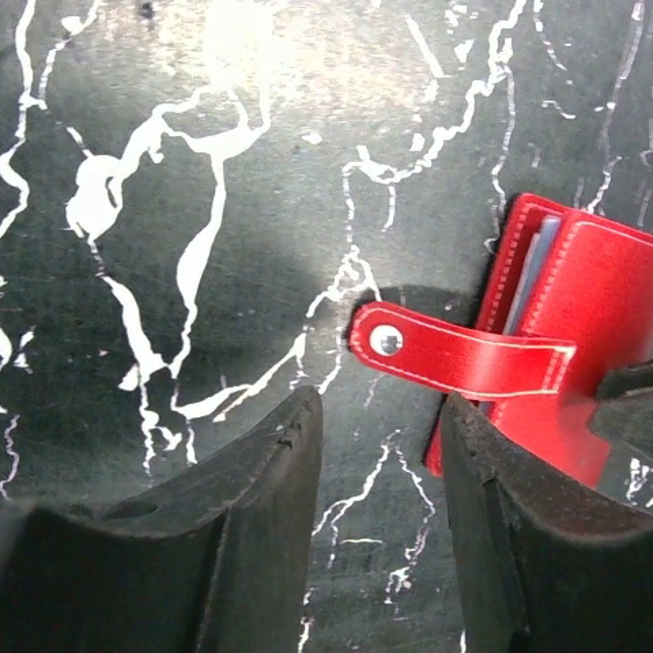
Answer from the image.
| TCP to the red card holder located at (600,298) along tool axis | 55 millimetres |
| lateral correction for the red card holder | 75 millimetres right |
